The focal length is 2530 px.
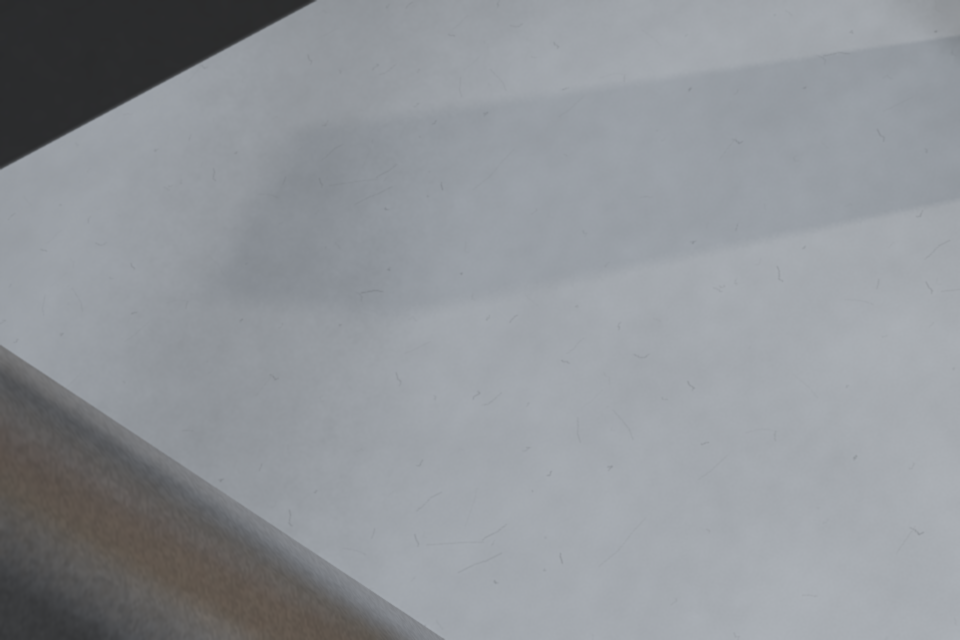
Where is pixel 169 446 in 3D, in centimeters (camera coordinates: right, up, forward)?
(-13.7, -5.6, 111.4)

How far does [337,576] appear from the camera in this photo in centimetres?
34.2

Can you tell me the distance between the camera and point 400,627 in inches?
13.83

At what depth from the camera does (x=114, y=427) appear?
303 mm

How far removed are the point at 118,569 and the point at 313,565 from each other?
0.055 metres

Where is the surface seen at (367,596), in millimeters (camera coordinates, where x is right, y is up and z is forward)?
(-15, -38, 348)

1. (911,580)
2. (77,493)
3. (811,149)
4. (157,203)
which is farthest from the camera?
(157,203)

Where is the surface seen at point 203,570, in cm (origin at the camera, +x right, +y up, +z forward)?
(-3.3, -3.0, 30.0)

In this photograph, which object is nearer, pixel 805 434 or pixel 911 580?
pixel 911 580

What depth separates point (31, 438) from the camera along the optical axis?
276 millimetres

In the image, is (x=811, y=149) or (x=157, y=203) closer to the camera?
(x=811, y=149)

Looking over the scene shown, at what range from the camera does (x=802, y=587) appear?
0.923 meters

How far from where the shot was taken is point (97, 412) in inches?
11.86

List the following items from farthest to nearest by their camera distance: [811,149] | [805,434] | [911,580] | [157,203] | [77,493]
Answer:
[157,203] → [811,149] → [805,434] → [911,580] → [77,493]

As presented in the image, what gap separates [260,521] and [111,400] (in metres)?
0.833

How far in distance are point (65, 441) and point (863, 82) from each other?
0.818m

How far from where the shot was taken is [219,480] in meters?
1.088

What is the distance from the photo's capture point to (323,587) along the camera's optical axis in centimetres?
33.2

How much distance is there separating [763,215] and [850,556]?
17.8cm

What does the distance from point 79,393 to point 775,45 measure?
0.353 m

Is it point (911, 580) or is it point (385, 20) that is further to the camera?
point (385, 20)

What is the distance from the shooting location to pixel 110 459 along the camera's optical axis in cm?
29.2

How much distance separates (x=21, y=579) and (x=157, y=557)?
25mm
